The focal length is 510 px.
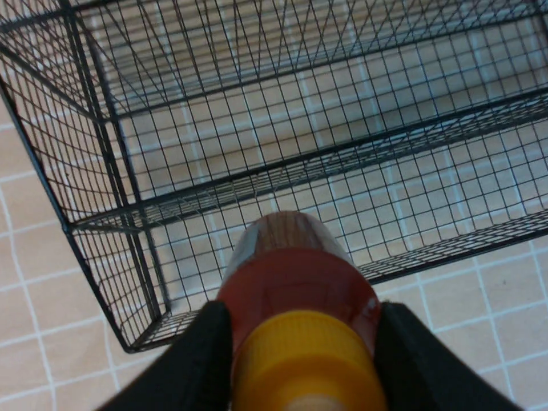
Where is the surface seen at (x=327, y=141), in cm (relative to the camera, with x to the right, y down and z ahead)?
(4.2, -5.0, 39.9)

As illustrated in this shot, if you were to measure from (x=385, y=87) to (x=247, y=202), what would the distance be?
5.58 inches

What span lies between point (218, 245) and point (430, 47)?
0.230 m

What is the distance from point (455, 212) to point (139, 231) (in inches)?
9.46

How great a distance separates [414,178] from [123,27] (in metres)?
0.251

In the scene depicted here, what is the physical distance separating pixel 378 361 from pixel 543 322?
13.90 inches

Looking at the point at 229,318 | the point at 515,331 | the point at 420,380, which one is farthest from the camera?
the point at 515,331

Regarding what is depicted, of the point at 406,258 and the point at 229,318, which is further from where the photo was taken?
the point at 406,258

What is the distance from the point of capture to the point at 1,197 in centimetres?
38.4

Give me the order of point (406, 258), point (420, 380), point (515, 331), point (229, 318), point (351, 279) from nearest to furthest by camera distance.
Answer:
point (420, 380) < point (229, 318) < point (351, 279) < point (406, 258) < point (515, 331)

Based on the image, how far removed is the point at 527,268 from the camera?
40.1 centimetres

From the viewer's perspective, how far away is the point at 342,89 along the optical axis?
0.403 meters

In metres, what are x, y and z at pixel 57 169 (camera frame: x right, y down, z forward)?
(-0.160, -0.026, 0.389)

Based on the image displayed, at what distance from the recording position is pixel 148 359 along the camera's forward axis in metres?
0.381

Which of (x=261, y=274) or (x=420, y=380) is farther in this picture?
(x=261, y=274)

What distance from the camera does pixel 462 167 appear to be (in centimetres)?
40.3

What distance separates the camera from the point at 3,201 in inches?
15.10

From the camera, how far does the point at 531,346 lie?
398 millimetres

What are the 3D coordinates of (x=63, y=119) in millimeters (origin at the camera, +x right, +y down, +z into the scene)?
(-156, -64, 391)

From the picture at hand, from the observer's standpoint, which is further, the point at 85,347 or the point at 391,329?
the point at 85,347

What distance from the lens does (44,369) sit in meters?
0.378

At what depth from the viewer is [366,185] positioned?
1.306 ft

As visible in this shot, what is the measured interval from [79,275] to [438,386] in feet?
1.142
